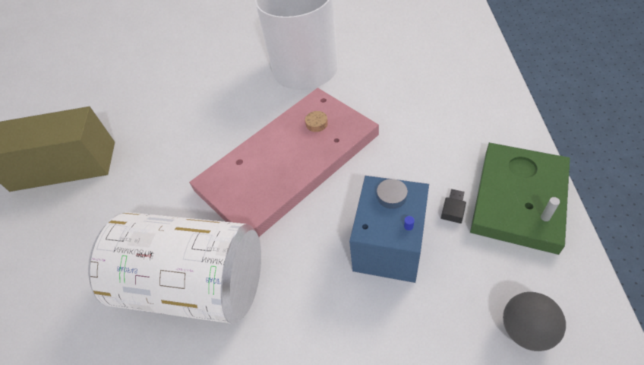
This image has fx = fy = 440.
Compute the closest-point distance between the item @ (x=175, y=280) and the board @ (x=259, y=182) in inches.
0.4
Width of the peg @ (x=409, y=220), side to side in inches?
0.3
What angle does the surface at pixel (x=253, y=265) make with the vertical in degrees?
0
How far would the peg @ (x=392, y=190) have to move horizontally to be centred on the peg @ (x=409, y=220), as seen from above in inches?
1.2
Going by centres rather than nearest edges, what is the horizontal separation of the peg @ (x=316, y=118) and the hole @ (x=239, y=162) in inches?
3.5
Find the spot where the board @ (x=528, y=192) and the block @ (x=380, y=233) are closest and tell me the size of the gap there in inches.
1.6
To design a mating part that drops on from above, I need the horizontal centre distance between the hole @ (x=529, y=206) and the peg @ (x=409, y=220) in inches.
4.4
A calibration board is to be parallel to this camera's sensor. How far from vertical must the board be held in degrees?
52
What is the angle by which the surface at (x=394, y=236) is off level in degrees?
0
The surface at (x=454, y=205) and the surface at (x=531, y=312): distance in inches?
4.5
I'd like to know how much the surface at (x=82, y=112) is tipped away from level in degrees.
0
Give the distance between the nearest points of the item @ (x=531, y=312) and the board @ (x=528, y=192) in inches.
2.0
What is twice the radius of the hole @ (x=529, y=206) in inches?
0.3
